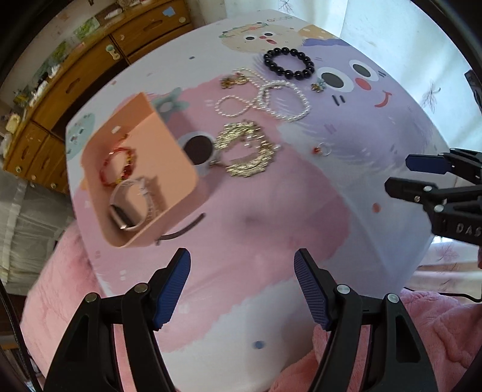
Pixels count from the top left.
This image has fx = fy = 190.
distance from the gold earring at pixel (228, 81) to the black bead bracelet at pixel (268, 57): 0.088m
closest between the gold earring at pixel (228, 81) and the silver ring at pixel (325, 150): The silver ring
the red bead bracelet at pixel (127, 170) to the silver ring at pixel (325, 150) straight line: 0.256m
